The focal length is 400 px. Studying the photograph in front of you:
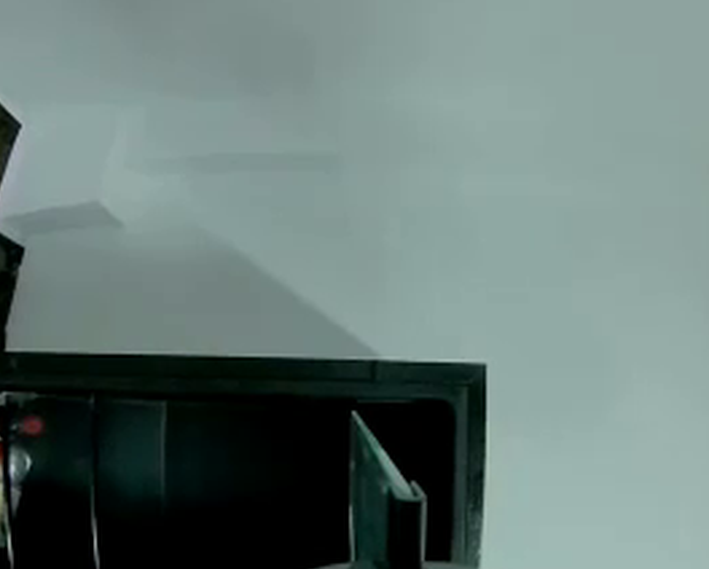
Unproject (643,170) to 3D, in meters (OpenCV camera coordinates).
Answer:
(0.722, -0.326, 0.904)

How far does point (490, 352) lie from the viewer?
783 mm

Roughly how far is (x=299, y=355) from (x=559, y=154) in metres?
0.749

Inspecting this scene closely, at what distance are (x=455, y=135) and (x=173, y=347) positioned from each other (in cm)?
75.1

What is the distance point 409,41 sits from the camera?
79.0 centimetres

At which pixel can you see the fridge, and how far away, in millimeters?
(243, 473), 620 millimeters

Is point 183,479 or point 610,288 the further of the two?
point 610,288

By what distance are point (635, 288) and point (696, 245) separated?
261 millimetres

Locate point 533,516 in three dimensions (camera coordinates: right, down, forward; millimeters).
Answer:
(360, 461, 676)

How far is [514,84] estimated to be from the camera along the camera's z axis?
31.88 inches

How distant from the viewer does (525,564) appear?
2.110 feet

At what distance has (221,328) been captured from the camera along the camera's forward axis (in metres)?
0.814

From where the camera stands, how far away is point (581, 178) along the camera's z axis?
88.8cm

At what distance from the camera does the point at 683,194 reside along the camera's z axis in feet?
2.926

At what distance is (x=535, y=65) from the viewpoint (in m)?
0.785

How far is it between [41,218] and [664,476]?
156.7 cm

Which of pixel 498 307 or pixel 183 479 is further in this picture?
pixel 498 307
